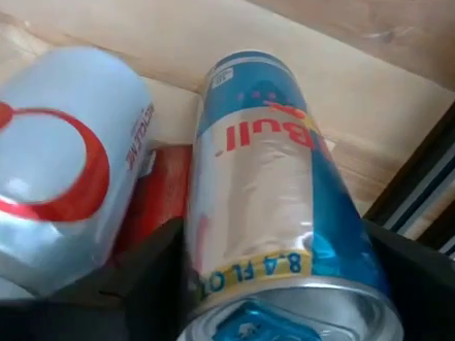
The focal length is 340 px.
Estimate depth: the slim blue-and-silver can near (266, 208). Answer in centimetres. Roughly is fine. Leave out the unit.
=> 8
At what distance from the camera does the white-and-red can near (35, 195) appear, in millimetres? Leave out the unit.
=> 86
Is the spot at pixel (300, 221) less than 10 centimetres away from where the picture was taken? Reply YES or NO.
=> YES.
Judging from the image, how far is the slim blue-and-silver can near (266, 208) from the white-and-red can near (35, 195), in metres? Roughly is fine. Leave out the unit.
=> 0.06
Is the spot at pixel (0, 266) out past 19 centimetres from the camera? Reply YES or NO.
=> NO.
